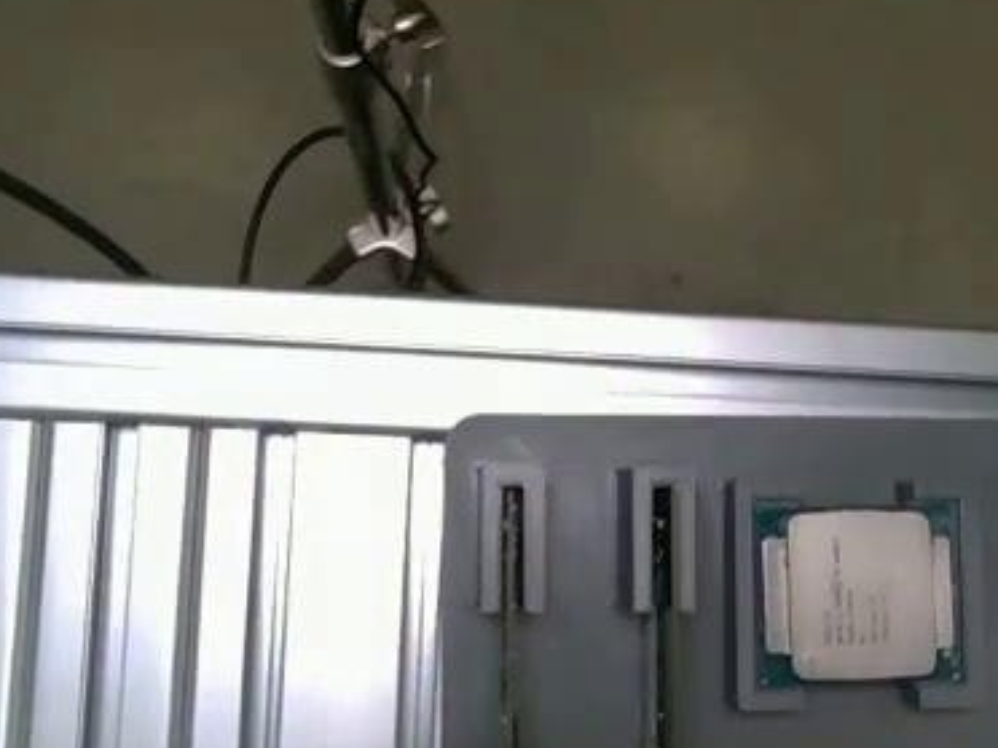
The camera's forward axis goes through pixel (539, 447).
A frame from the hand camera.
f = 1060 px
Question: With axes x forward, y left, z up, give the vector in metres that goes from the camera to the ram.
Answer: (0.264, -0.029, -0.061)

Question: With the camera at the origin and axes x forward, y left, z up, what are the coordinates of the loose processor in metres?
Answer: (0.263, -0.079, -0.038)

